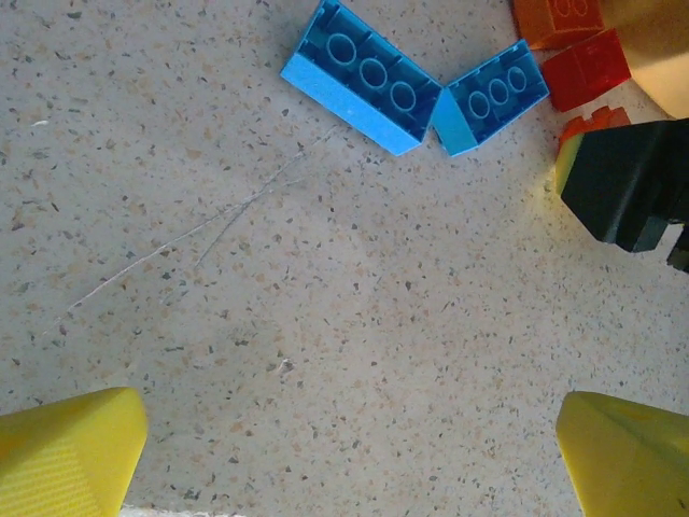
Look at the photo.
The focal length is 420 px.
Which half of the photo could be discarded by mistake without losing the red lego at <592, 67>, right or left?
left

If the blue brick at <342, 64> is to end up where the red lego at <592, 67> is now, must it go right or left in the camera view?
right

